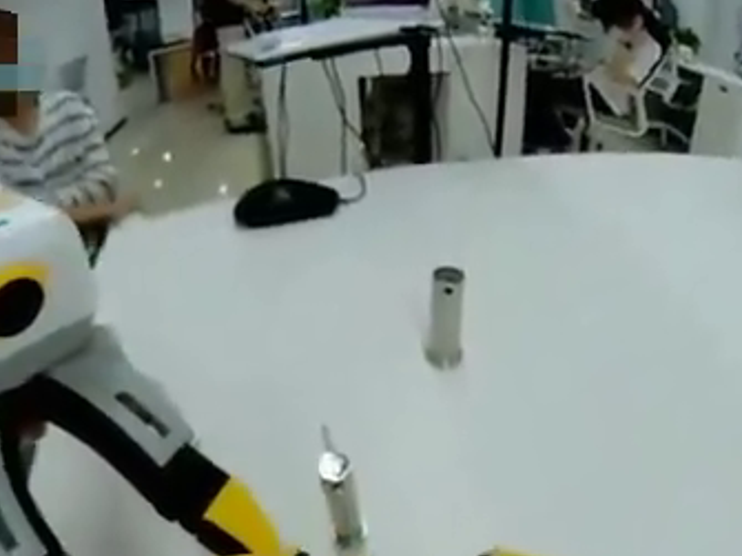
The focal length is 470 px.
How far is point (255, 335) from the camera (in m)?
0.335
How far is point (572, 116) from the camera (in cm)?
207.6
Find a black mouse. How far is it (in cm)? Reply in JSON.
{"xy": [277, 202], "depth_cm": 45.1}
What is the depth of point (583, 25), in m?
1.423
